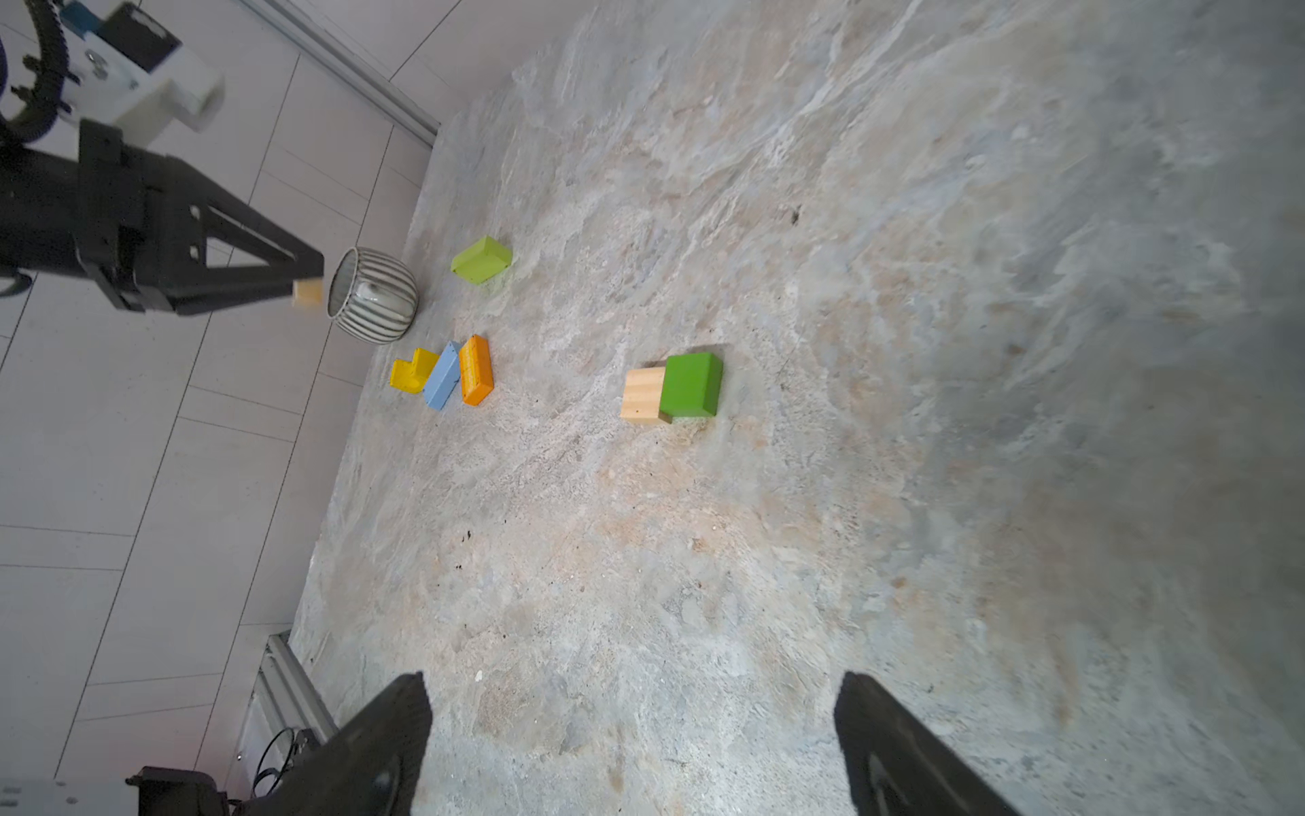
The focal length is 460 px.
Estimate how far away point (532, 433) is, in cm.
36.0
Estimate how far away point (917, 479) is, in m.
0.18
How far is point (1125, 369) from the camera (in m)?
0.15
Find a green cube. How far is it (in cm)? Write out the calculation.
Location: (690, 386)
Edge pixels: (686, 416), (696, 354)
Span in the image = √((696 - 686)² + (416 - 354)²) = 63 px
True span ≈ 3.3 cm
Depth = focal length × true span / span in the image = 460 × 3.3 / 63 = 24.1 cm
